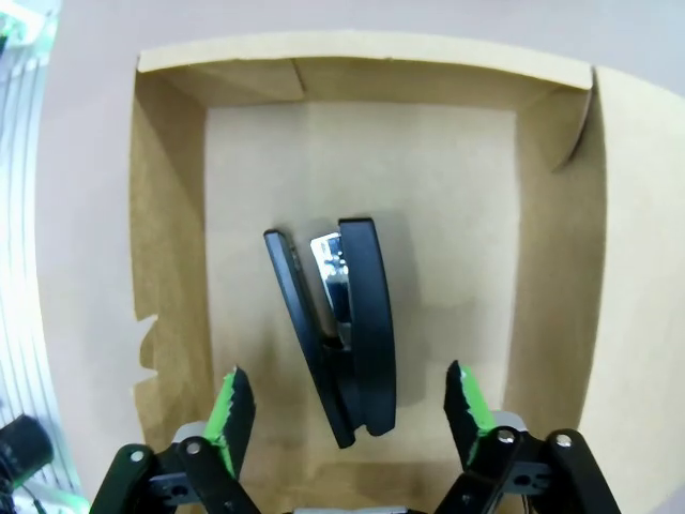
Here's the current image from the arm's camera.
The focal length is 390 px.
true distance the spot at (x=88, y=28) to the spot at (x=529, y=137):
307 mm
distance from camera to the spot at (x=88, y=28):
202 mm
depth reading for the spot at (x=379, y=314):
185 mm
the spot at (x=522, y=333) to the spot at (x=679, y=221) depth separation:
81 mm
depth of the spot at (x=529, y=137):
193 mm
